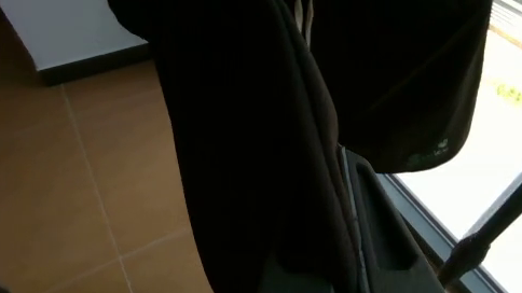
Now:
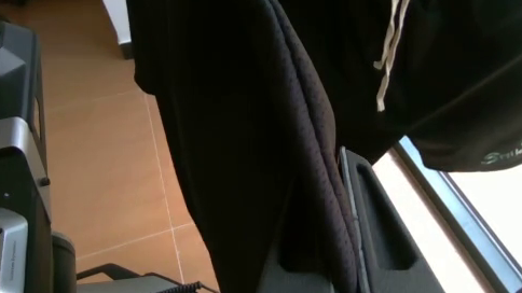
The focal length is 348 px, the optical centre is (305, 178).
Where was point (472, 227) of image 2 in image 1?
[413, 215]
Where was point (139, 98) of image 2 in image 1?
[67, 126]
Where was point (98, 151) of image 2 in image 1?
[27, 187]
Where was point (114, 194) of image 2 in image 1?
[51, 230]
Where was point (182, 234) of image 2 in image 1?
[132, 261]
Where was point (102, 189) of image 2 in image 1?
[36, 226]
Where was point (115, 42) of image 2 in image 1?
[33, 69]
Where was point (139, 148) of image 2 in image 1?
[73, 178]
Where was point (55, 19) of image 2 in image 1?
out of view
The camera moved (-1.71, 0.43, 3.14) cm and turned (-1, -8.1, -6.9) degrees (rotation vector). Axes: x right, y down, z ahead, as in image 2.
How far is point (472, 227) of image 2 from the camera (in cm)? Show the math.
Match in image 1: (413, 215)
Lens distortion: small
With the camera's turn undone = (413, 215) rotated by (1, 8.1, 6.9) degrees = (464, 227)
Parallax in x = 464 - 472 = -8 px, too small to triangulate
Estimated depth ~ 120.6 cm
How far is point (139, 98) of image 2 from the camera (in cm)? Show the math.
Match in image 1: (67, 126)
Lens distortion: small
With the camera's turn undone = (67, 126) rotated by (1, 8.1, 6.9) degrees = (140, 101)
Parallax in y = 101 - 98 = 3 px, too small to triangulate
Estimated depth ~ 165.6 cm
